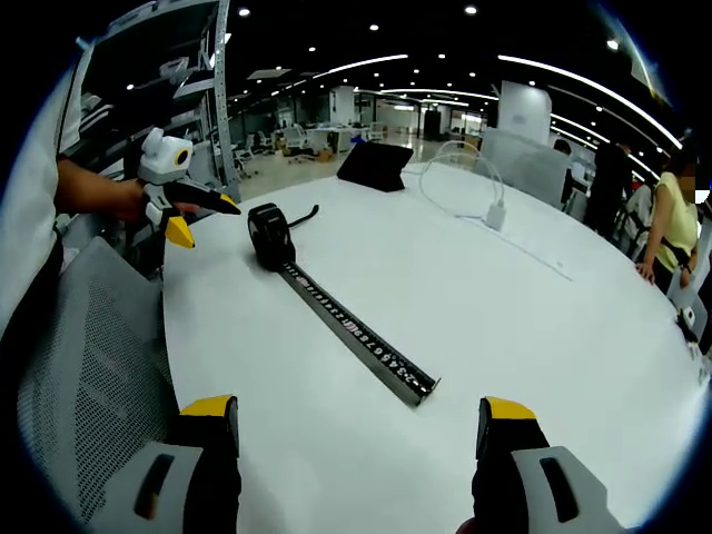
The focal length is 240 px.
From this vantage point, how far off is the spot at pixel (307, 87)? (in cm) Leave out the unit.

419.8

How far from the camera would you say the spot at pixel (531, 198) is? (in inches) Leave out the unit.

26.9

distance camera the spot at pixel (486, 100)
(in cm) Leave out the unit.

367.2

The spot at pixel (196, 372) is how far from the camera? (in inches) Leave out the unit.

7.5

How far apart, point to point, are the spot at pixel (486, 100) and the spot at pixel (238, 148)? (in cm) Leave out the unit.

587.6

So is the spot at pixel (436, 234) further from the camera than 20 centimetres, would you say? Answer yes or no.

yes

